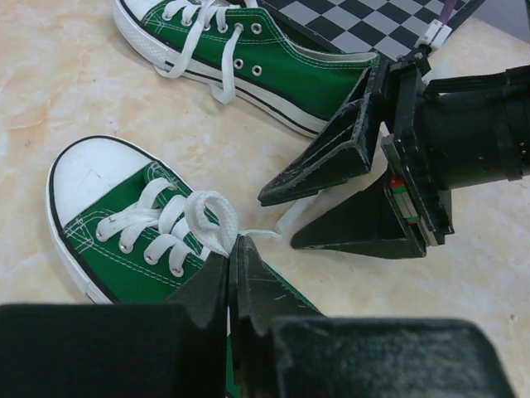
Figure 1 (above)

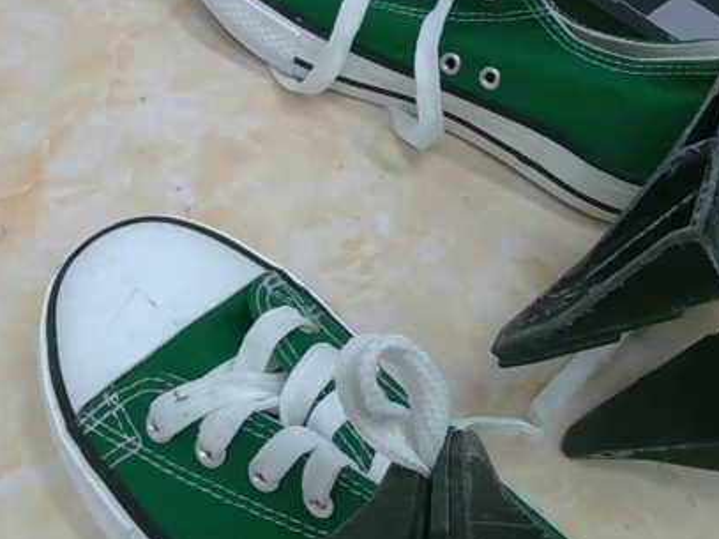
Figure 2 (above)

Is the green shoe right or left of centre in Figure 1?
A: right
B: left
B: left
